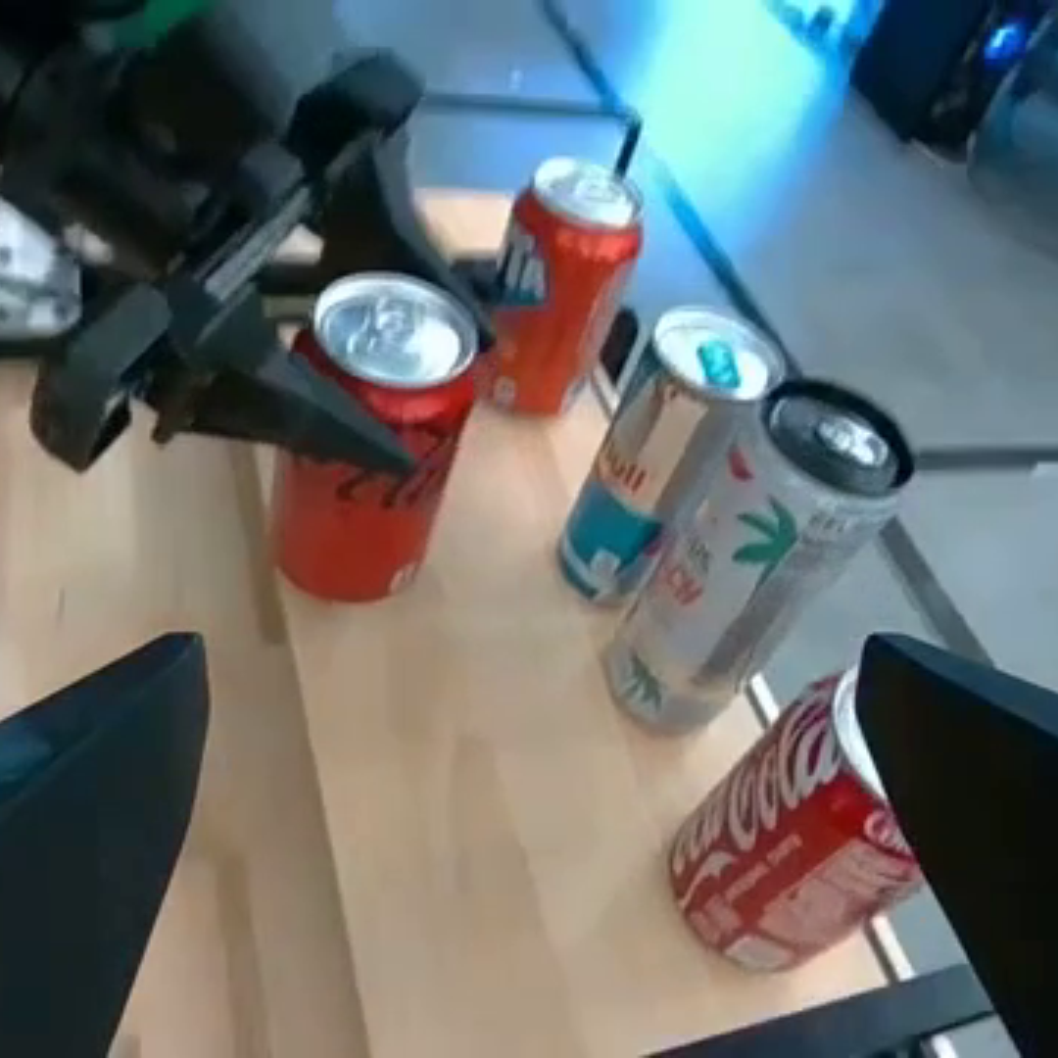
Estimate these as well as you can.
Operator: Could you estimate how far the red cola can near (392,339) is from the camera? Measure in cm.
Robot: Roughly 31.7 centimetres.
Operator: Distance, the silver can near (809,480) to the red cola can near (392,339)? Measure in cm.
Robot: 14.1 centimetres
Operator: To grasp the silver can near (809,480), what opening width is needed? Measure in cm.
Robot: It measures about 4.8 centimetres.
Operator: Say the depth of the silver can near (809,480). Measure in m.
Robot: The depth is 0.296 metres.
